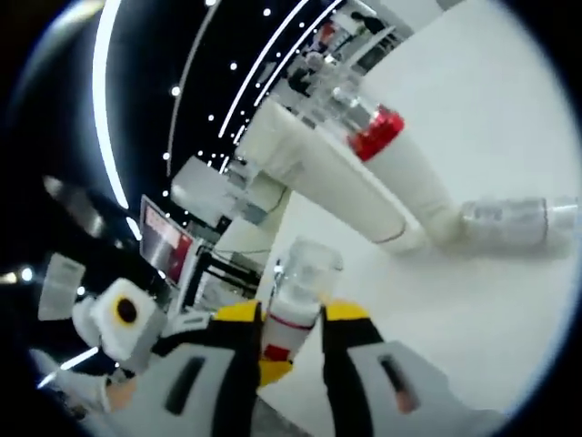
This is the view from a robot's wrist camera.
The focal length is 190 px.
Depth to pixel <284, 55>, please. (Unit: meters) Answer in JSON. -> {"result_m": 3.686}
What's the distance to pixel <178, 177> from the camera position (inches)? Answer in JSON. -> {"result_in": 152.4}
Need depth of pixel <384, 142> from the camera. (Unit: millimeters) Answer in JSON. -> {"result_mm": 89}
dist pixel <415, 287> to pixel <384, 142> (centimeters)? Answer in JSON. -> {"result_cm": 13.3}
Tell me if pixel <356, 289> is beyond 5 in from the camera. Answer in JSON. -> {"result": true}
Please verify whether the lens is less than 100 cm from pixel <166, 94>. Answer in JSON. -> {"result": false}
